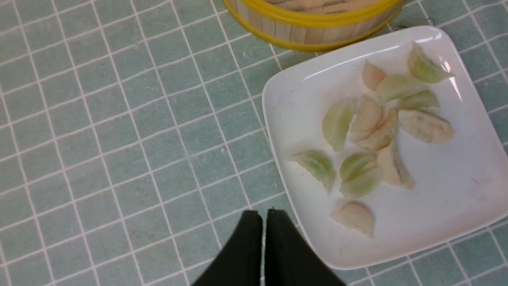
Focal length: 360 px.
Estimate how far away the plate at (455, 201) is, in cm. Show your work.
Physical span ~ 23.5 cm
Edges: (348, 46), (424, 248)
Span in pixels = sqrt((424 - 348)**2 + (248 - 46)**2) = 216 px
Depth = focal length * physical span / span in pixels = 360 * 23.5 / 216 = 39.2 cm
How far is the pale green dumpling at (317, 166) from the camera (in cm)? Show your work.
Physical span ~ 4.5 cm
Edges: (302, 153), (333, 180)
Span in pixels = sqrt((333 - 302)**2 + (180 - 153)**2) = 41 px
Depth = focal length * physical span / span in pixels = 360 * 4.5 / 41 = 39.5 cm
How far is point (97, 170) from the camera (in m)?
0.419
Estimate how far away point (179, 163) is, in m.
0.415
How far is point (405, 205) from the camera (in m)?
0.391
